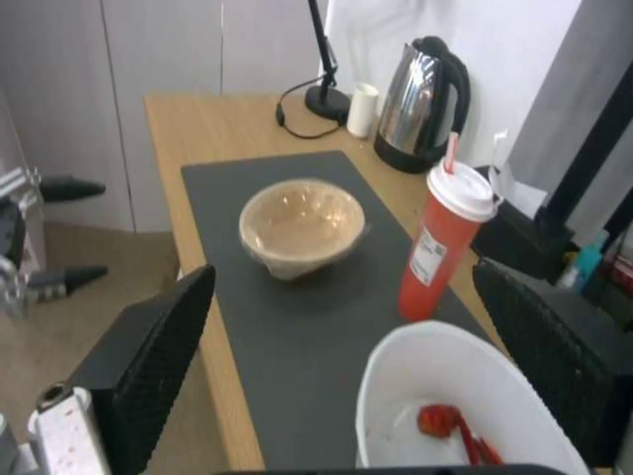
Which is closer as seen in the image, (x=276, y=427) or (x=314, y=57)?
(x=276, y=427)

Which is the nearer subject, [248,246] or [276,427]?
[276,427]

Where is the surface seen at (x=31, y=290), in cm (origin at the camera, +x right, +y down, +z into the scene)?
(-26.3, 3.5, 29.1)

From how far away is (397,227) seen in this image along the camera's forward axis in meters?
0.666

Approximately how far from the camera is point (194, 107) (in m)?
0.794

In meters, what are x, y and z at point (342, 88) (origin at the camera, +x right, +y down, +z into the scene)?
(0.094, -0.427, 1.201)

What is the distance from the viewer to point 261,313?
0.463 metres

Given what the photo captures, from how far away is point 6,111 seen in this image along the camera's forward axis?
1.179 metres

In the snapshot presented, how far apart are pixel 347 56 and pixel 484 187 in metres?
0.870

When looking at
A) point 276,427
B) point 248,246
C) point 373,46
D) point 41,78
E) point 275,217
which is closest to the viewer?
point 276,427

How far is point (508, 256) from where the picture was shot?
61.5 cm

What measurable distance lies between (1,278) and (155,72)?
115.9cm

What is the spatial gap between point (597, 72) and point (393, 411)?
686 millimetres

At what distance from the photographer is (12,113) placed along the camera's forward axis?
3.979 feet

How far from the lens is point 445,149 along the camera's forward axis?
30.31 inches

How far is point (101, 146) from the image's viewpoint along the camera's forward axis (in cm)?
135.9

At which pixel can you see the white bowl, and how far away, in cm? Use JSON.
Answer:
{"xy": [461, 396], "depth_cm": 40.6}

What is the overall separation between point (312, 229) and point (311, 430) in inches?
10.23
